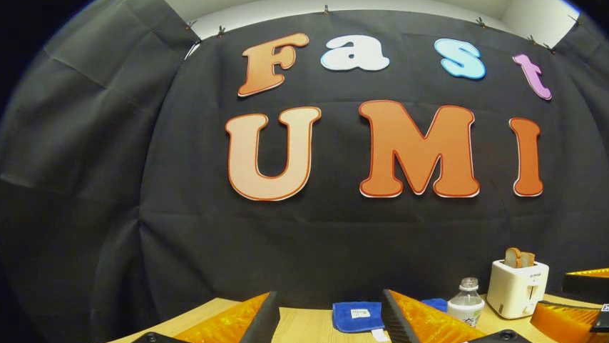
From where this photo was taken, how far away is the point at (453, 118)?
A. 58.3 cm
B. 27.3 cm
A.
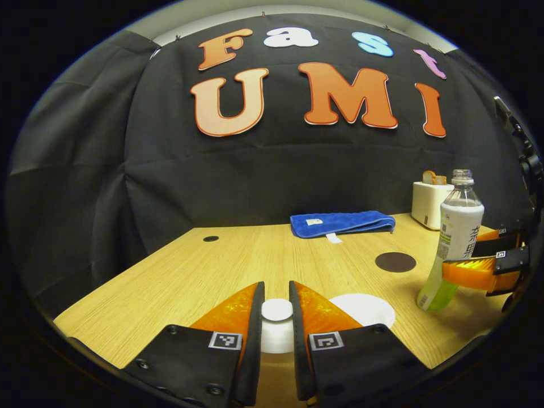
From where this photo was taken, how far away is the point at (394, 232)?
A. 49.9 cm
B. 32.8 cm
A.
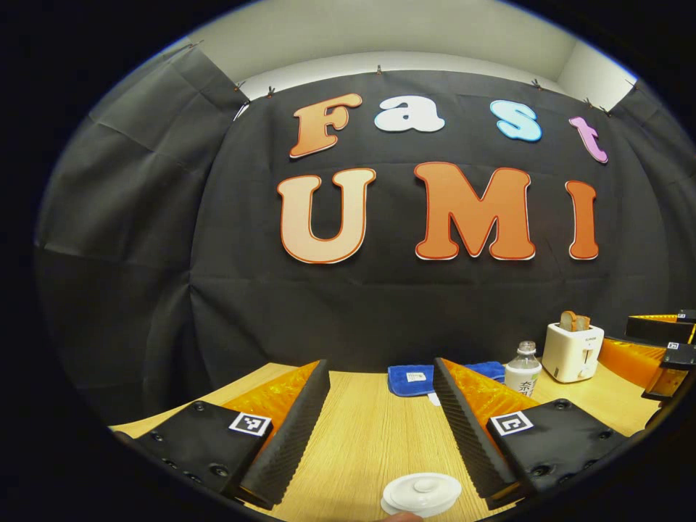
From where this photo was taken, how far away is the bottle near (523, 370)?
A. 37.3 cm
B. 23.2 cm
B.
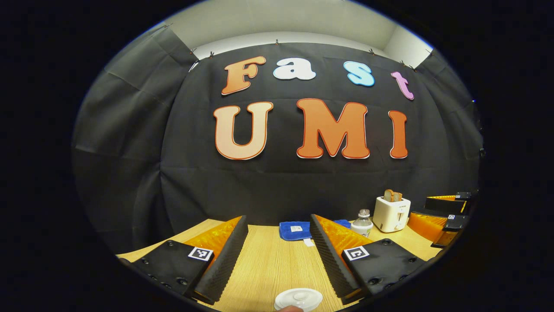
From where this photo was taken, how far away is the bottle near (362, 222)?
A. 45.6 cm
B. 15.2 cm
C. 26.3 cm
C.
